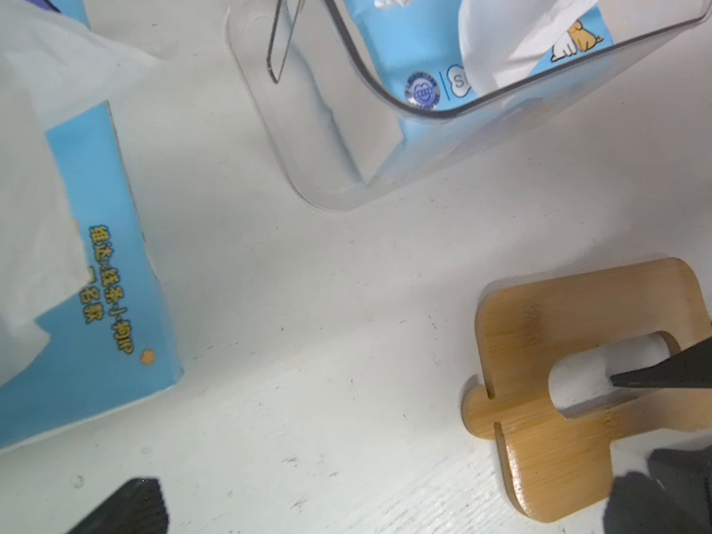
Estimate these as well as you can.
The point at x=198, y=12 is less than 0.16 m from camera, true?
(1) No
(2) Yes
1
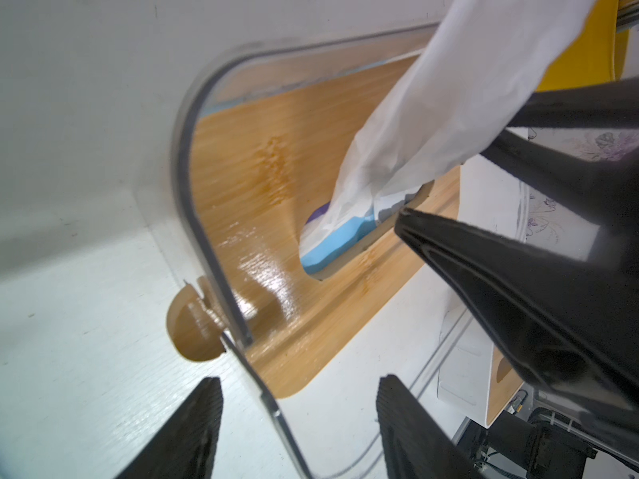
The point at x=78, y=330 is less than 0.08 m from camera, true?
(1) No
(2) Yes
1
